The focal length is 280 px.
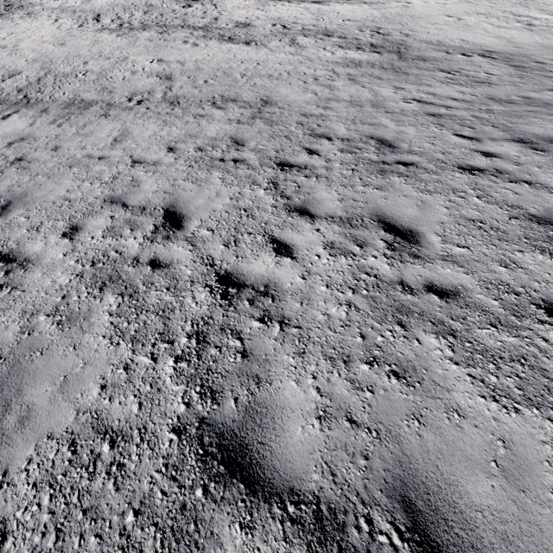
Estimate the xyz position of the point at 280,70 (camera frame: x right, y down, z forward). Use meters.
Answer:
(0.21, -10.89, 14.61)

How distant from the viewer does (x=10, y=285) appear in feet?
13.9

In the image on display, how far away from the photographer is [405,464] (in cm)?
221

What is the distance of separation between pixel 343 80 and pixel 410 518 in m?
15.4

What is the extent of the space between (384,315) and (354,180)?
12.2ft

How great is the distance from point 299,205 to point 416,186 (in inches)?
96.6

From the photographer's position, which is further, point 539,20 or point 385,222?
point 539,20

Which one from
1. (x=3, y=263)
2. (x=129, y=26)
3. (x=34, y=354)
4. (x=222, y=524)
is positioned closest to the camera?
(x=222, y=524)

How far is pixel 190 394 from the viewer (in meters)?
2.77

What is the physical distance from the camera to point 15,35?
2623cm

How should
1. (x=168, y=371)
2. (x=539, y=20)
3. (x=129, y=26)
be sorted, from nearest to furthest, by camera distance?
(x=168, y=371) < (x=539, y=20) < (x=129, y=26)

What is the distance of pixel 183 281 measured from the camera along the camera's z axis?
4062 mm

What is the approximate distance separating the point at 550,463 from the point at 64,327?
5.11 m

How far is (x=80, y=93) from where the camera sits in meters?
13.9

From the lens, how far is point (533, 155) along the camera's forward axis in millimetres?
6316

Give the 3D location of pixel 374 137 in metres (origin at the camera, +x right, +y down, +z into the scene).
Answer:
(2.75, -3.89, 7.76)

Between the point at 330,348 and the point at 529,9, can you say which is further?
the point at 529,9

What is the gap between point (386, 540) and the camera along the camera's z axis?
1897 mm

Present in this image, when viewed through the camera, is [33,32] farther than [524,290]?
Yes

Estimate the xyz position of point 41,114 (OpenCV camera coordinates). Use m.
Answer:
(-10.16, -6.99, 11.93)

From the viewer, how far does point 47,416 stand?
2.69 m

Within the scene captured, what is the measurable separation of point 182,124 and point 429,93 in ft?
30.9

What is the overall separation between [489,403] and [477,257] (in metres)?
2.26
